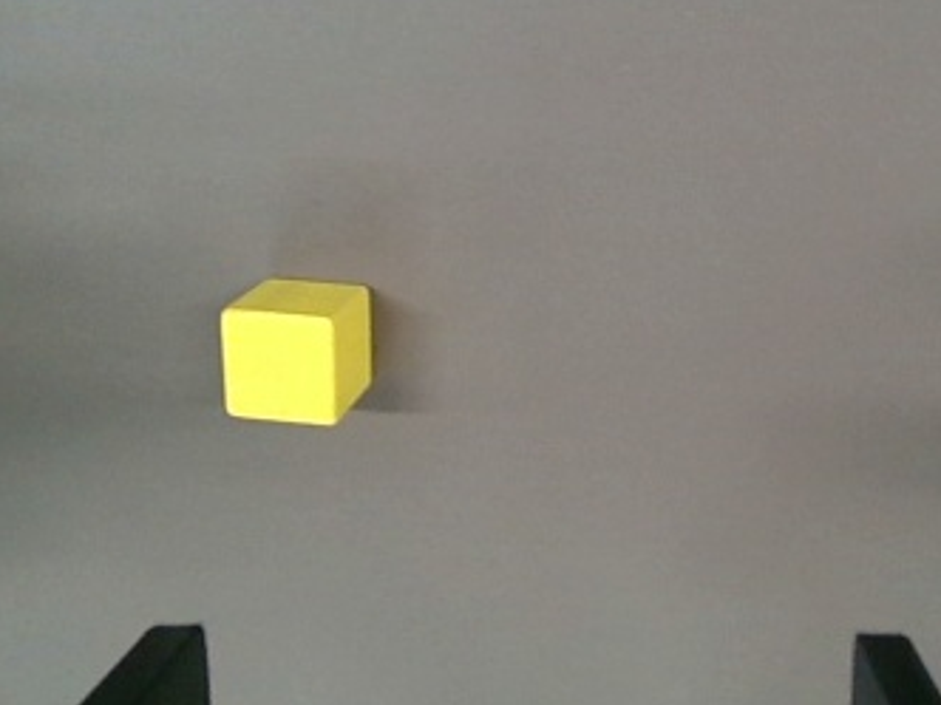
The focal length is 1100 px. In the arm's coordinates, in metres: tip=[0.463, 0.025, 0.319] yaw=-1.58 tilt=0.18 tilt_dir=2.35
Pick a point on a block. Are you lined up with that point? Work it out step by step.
Block: at (296, 335)
Where the gripper would land: (673, 221)
Error right in the image ≈ -0.156 m
Error up in the image ≈ -0.041 m
Image right, in the arm's axes = (cos(yaw), sin(yaw)) = (cos(-1.58), sin(-1.58)) = (-0.009, -1.000)
Image up, in the arm's axes = (-sin(yaw), cos(yaw)) = (1.000, -0.009)
Move = error right * image right + error up * image up = -0.156 * (-0.009, -1.000) + (-0.041) * (1.000, -0.009) = (-0.040, 0.156) m
New position = tip + move = (0.463, 0.025) + (-0.040, 0.156) = (0.423, 0.181) m
Length of the move = sqrt((-0.040)^2 + 0.156^2) = 0.161 m
Lined up (within 0.02 m)? 0.161 >= 0.02, so no
